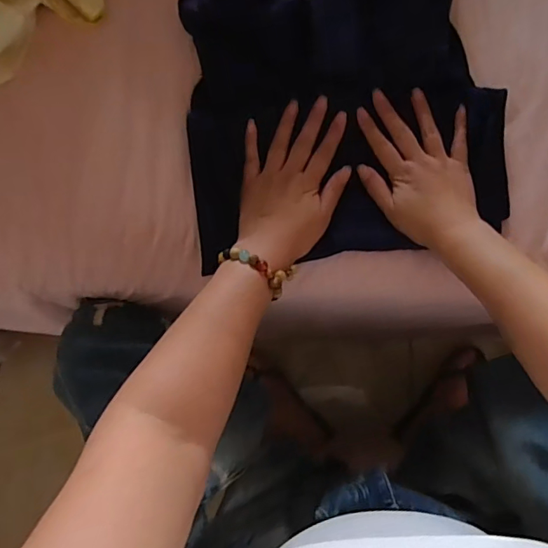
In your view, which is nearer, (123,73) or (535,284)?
(535,284)

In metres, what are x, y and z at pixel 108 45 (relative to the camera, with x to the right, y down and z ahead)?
(-0.157, -0.219, 0.457)

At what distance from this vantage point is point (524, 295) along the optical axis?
1.130 feet

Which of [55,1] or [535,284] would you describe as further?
[55,1]

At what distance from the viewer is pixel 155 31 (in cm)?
45.9

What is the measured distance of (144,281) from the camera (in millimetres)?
484

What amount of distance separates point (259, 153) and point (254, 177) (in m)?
0.024

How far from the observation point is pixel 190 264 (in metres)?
0.477

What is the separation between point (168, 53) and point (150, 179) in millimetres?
123

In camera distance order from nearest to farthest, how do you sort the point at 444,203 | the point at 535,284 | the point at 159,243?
the point at 535,284, the point at 444,203, the point at 159,243

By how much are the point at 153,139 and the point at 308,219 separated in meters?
0.171

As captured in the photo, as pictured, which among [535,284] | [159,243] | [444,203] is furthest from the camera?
[159,243]

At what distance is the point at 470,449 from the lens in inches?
19.21

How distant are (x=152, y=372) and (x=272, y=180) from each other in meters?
0.218

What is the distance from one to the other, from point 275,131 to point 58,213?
0.729ft

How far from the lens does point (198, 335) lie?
350 millimetres

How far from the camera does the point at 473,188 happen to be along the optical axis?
43.9 cm

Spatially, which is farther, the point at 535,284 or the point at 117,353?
the point at 117,353

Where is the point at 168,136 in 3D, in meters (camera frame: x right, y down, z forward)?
(-0.102, -0.135, 0.464)

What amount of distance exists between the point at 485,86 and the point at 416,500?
40.7cm

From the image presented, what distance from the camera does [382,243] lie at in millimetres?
457

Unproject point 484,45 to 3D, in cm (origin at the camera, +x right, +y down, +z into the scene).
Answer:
(21.1, -23.0, 45.0)

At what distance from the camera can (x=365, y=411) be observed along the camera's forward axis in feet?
3.278
